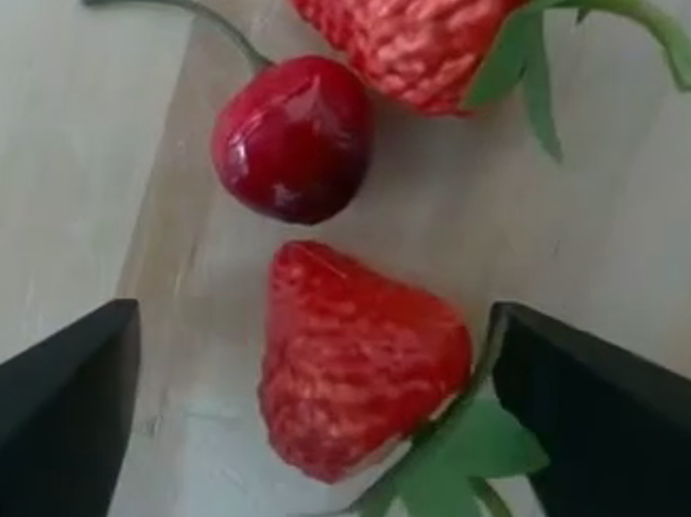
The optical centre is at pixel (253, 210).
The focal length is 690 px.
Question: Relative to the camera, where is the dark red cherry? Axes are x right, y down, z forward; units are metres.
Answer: 0.006, -0.010, 0.098

